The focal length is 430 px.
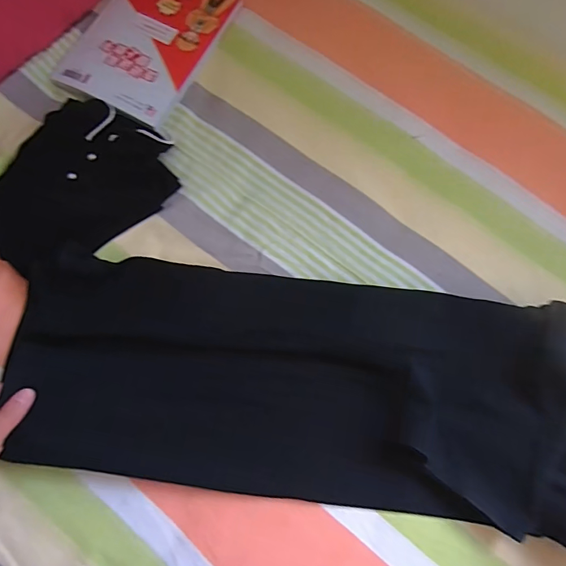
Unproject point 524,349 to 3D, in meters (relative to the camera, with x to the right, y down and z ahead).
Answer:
(0.262, 0.072, 0.485)

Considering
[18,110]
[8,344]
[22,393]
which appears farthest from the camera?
[18,110]

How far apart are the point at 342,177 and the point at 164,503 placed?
0.437 meters

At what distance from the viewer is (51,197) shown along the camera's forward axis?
49.4 centimetres

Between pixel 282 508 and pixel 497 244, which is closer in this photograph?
pixel 282 508

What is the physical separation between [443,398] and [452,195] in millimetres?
250

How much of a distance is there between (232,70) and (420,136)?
0.270 metres

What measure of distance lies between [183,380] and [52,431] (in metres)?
0.147

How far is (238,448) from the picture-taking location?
0.516 m

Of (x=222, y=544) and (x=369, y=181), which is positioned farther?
(x=369, y=181)

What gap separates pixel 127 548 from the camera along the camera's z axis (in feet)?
1.407

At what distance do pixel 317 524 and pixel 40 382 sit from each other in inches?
13.06

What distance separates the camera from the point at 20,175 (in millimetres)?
494

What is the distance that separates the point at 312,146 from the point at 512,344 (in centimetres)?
33.2

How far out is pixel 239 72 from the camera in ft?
1.899

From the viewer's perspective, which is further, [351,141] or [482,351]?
[351,141]

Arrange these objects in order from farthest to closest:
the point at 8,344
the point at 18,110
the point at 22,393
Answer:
the point at 18,110 > the point at 8,344 > the point at 22,393

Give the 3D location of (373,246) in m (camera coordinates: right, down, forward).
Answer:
(0.112, -0.046, 0.540)

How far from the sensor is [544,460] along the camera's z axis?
1.501ft

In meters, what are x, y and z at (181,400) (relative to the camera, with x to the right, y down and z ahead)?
(-0.121, 0.139, 0.499)

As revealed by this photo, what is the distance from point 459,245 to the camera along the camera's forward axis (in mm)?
545

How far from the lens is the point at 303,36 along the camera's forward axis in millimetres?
663

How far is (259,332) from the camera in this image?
0.544 metres
